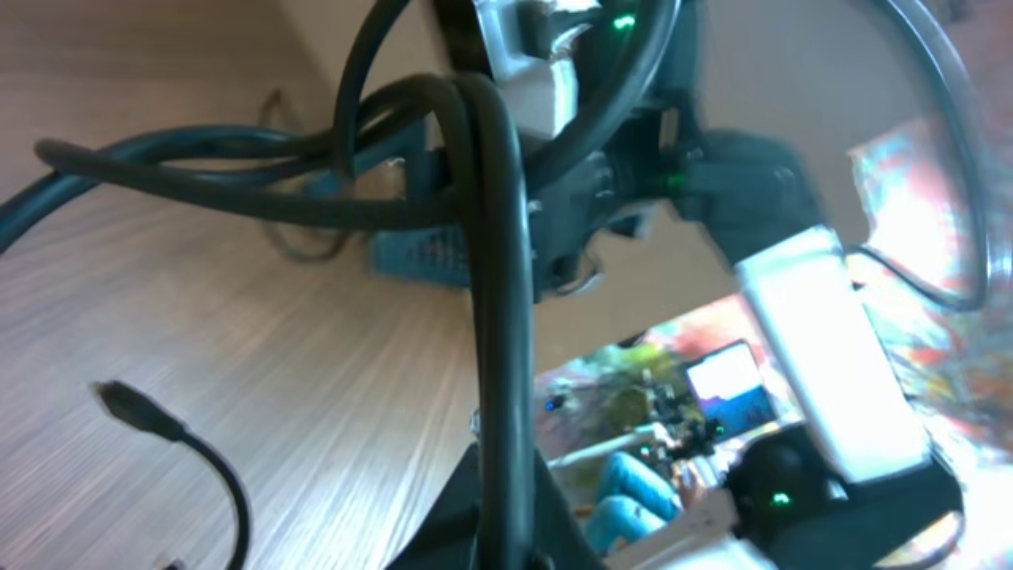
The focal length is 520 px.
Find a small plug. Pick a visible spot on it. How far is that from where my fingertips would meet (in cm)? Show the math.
Where the fingertips would meet: pixel (502, 468), depth ≈ 9.5 cm
Small plug: pixel (128, 404), depth ≈ 35.2 cm
Forward = object depth - fingertip depth = 35.2 - 9.5 = 25.7 cm
Right of the fingertips ≈ -26.1 cm
Down from the fingertips ≈ 4.8 cm
Total distance = sqrt(forward^2 + right^2 + down^2) = sqrt(25.7^2 + (-26.1)^2 + 4.8^2) = 36.9 cm
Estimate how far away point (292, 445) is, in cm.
46.1
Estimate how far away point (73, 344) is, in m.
0.34
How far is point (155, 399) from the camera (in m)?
0.37
